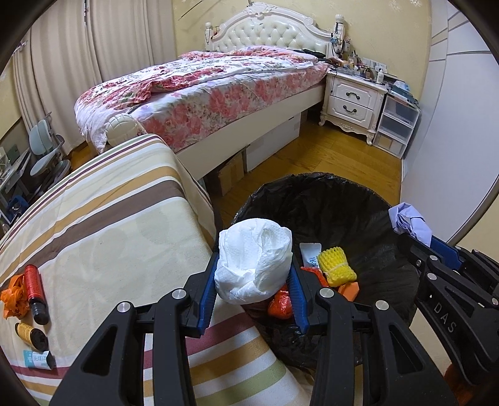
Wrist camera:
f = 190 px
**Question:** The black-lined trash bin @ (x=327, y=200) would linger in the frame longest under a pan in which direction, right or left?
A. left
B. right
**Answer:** B

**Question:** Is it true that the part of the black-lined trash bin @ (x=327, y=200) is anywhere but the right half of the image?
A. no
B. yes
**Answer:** A

